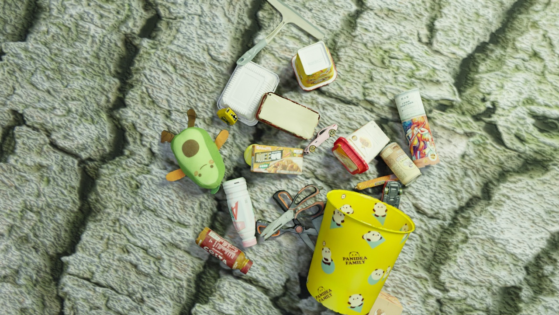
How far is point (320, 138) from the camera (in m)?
1.13
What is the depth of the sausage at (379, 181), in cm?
114.5
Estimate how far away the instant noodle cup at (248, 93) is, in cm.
116.9
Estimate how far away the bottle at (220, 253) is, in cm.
115.8
